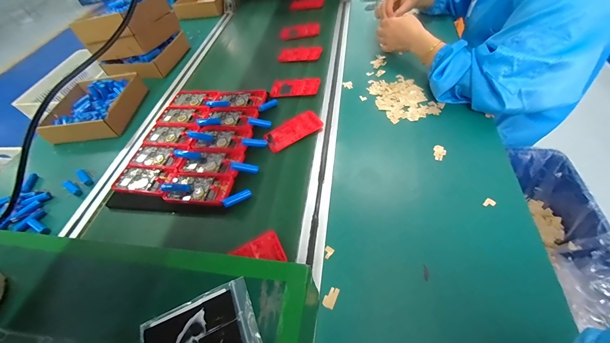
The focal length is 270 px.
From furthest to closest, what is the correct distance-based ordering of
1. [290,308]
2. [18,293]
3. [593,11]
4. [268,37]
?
1. [268,37]
2. [593,11]
3. [18,293]
4. [290,308]

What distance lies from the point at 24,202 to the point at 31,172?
0.358 ft

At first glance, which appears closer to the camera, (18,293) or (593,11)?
(18,293)

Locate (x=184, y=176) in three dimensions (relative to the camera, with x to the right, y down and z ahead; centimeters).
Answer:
(-23.3, 0.9, 52.7)

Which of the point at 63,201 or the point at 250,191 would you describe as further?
the point at 63,201

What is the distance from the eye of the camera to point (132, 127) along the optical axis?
2.267 ft

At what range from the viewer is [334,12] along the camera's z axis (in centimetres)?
89.7

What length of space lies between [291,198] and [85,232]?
0.365 metres

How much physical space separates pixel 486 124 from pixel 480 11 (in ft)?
0.974

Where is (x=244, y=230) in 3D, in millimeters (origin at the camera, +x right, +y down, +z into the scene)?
(-99, 96, 445)

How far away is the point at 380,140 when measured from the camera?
0.539m

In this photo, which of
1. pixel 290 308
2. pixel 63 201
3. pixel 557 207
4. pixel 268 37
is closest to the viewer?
pixel 290 308

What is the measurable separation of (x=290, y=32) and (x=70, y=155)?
673mm

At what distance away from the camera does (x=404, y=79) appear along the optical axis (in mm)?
644

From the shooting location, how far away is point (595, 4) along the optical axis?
447 millimetres

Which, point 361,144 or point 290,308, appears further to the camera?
point 361,144

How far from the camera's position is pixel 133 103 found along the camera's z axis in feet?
2.305

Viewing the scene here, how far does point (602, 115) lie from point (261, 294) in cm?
205.0

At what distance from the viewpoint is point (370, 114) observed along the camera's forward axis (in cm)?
58.9

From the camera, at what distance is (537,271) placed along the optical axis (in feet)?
1.179

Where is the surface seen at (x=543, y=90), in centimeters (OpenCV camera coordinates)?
(43.2, -14.7, 49.5)

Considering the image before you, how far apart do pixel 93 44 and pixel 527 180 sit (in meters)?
1.192

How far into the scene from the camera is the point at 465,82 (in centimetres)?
53.6
